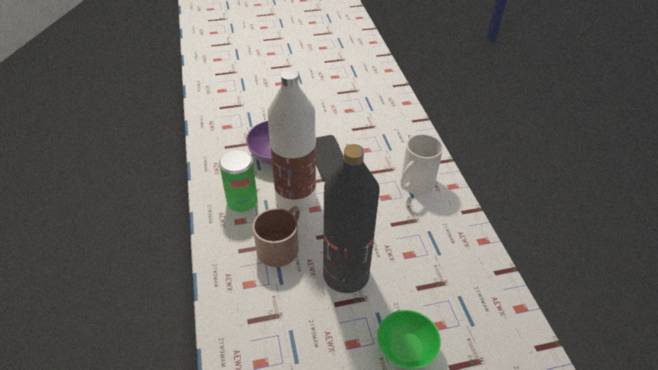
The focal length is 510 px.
depth check: the bottle at [349, 222] vs the can at [239, 180], which is farther
Tell me briefly. The can is farther.
Please determine how far apart the bottle at [349, 222] and the can at [239, 180] are. Tell me briefly. Just about 11.8 inches.
I'd like to know the distance between the point at [433, 352] and the mug at [421, 167]. Tell me briefly. Roughly 14.9 inches in a straight line.
